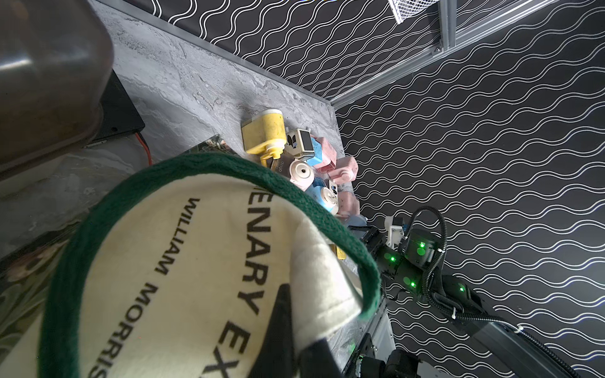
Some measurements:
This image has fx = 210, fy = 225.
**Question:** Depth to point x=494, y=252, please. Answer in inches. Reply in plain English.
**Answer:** About 24.7 inches from the camera.

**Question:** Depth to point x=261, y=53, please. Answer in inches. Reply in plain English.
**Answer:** About 20.3 inches from the camera.

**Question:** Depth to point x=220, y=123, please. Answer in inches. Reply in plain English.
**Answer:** About 15.3 inches from the camera.

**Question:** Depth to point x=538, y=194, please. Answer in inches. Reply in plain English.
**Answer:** About 22.4 inches from the camera.

